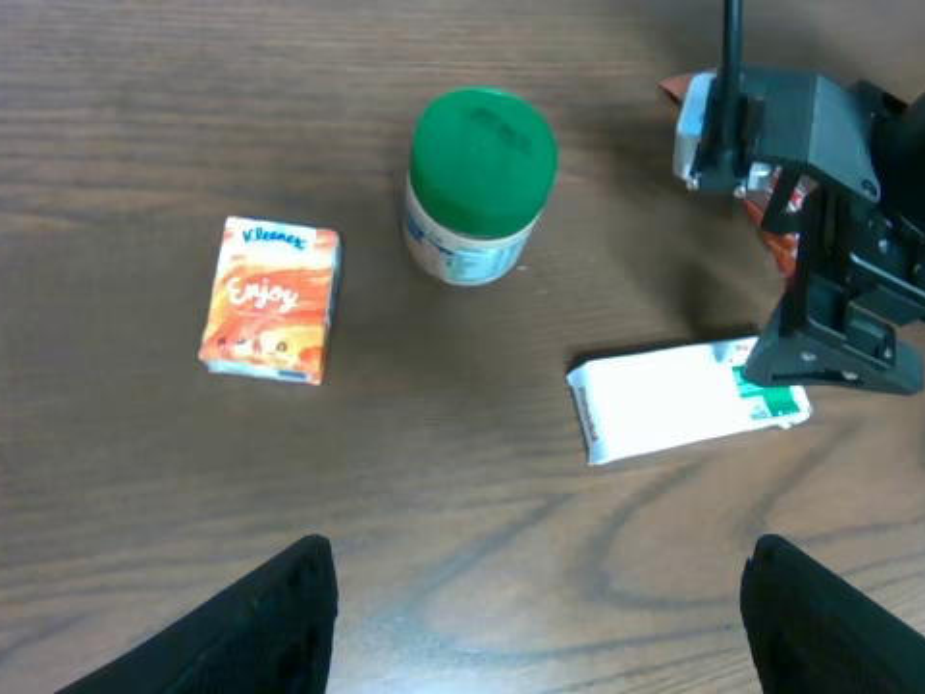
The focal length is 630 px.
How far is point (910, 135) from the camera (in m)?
0.224
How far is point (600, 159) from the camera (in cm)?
39.4
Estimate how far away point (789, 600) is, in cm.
7.9
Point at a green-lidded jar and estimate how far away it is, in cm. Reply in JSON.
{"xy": [482, 170], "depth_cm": 27.5}
